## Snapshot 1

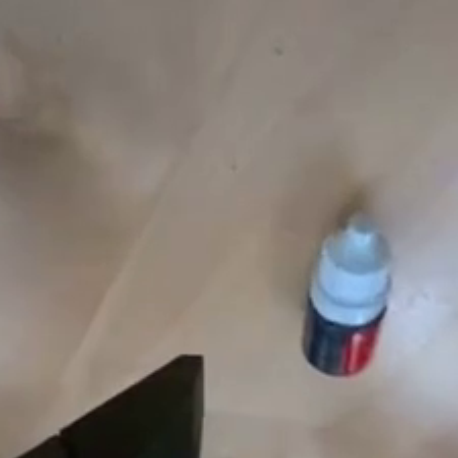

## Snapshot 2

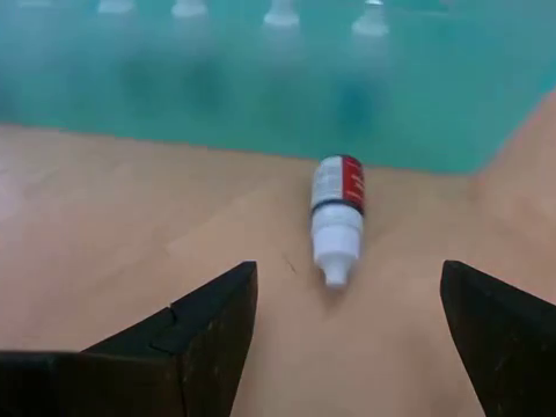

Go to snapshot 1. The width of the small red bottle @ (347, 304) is 17 mm.
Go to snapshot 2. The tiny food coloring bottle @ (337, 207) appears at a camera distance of 122 mm.
